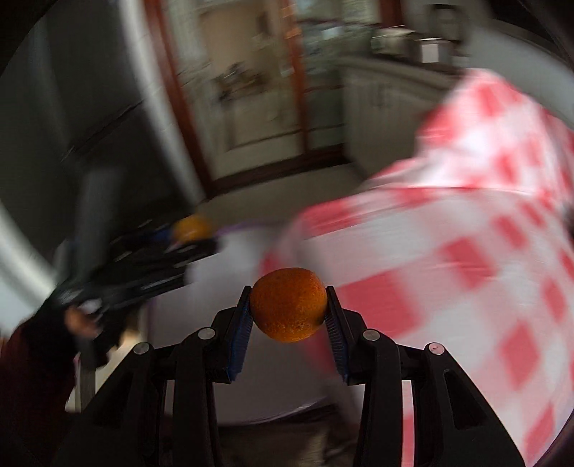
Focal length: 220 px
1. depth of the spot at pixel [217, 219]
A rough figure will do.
around 52 in
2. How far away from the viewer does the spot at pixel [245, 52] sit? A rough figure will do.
around 41 in
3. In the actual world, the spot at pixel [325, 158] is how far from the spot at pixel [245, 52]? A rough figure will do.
around 38 in
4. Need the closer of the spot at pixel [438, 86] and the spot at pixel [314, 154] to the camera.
the spot at pixel [438, 86]
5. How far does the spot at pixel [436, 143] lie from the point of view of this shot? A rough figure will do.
around 8 in
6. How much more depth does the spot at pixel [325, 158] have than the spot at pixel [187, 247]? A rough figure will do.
around 53 in
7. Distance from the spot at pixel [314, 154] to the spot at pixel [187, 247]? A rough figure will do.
around 60 in
